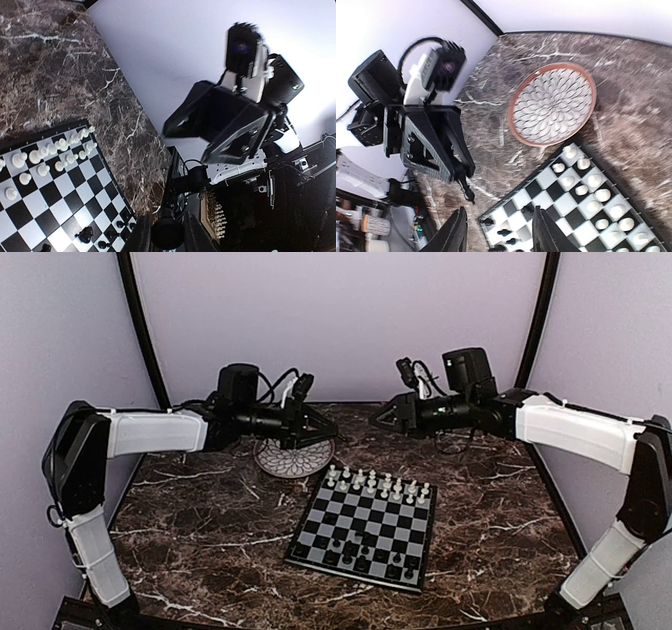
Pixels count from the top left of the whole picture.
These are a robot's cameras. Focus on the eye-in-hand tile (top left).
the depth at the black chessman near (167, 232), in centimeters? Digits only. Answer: 8.4
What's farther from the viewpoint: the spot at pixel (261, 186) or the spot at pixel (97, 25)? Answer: spot at pixel (261, 186)
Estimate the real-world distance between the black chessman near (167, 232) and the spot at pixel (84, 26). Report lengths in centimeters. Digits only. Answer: 60.3
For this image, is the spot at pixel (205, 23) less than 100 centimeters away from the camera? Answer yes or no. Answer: yes
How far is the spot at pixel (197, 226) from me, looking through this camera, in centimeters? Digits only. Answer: 7.5
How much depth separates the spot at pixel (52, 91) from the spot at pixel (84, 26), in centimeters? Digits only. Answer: 17.1
